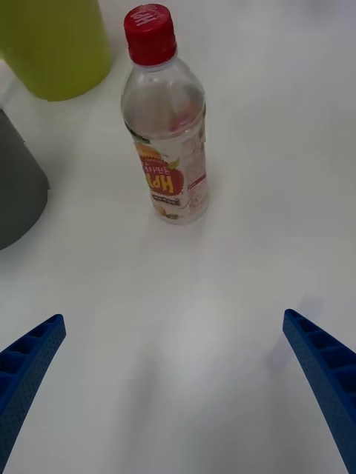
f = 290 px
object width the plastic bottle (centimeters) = 6.4
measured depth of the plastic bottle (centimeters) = 21.7
